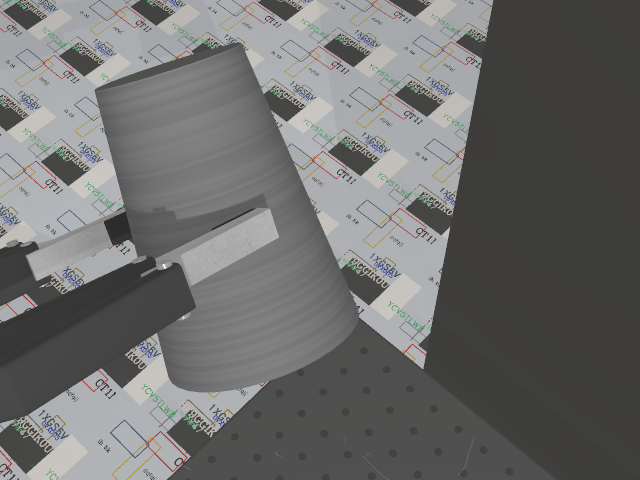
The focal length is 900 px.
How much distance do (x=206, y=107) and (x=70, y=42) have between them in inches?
71.84

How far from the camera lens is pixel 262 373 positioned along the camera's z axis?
319 mm

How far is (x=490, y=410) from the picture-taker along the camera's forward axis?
0.875m

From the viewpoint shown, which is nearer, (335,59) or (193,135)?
(193,135)

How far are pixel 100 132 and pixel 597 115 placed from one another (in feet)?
4.930

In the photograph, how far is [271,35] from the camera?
200.8 cm

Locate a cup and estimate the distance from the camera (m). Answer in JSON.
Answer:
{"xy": [204, 177], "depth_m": 0.306}

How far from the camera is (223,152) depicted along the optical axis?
0.307 meters

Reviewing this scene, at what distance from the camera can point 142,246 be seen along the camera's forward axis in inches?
12.76

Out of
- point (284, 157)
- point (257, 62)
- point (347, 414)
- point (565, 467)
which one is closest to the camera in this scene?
point (284, 157)

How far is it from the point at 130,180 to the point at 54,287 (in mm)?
1429

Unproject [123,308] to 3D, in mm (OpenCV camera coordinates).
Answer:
(-53, 18, 243)

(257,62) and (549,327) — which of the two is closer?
(549,327)

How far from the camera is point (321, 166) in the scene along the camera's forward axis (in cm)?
181.3

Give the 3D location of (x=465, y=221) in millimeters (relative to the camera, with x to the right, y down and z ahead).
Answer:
(110, -14, 680)

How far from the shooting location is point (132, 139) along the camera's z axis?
0.308 meters

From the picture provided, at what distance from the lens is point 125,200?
0.325m
